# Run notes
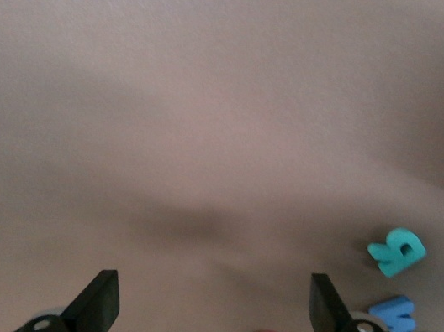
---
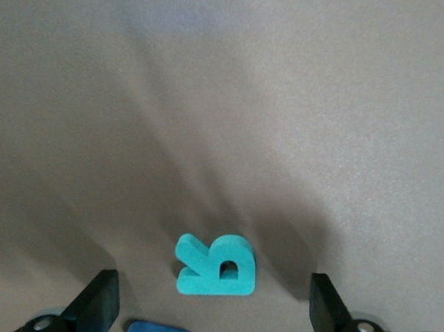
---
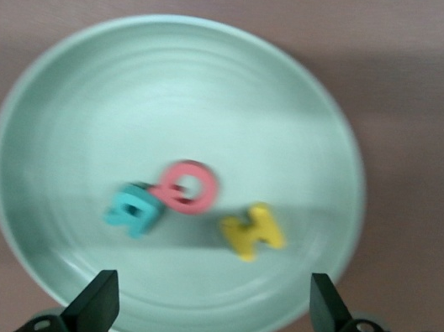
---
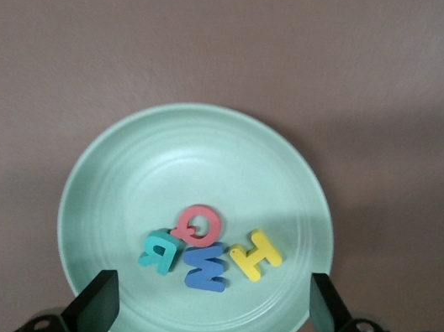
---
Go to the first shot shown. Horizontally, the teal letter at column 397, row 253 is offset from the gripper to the right.
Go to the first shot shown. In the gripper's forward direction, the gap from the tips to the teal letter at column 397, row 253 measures 7 centimeters.
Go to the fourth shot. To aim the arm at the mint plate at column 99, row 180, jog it 9 centimeters to the left and 4 centimeters up.
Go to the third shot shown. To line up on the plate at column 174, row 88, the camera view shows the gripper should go up.
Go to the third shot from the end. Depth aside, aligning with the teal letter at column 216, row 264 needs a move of 0 centimeters to the right and 2 centimeters up.
